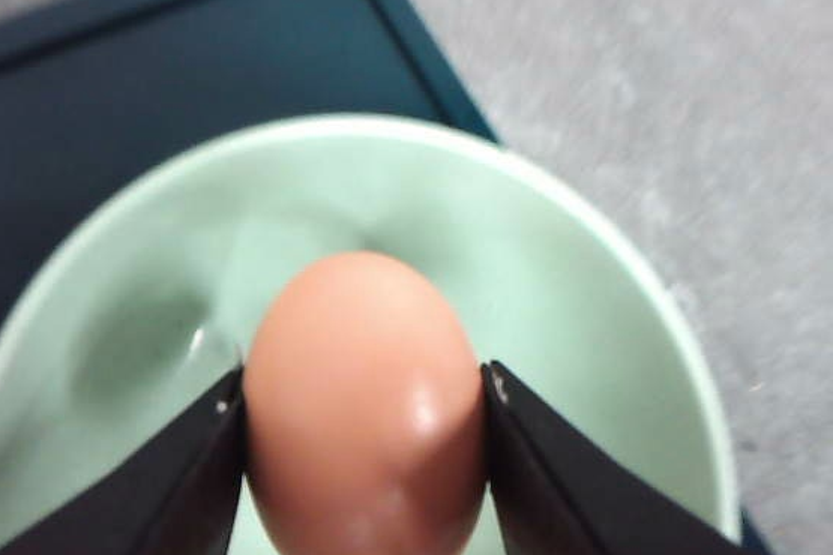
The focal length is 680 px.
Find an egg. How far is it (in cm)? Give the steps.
Location: (363, 389)
Edges: (246, 417), (484, 417)
Size in the image = 484 - 246 = 238 px
True size ≈ 3.8 cm
Distance = focal length · true size / size in the image = 680 · 3.8 / 238 = 10.9 cm
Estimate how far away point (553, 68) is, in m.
0.22
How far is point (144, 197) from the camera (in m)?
0.13
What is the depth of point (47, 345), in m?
0.12
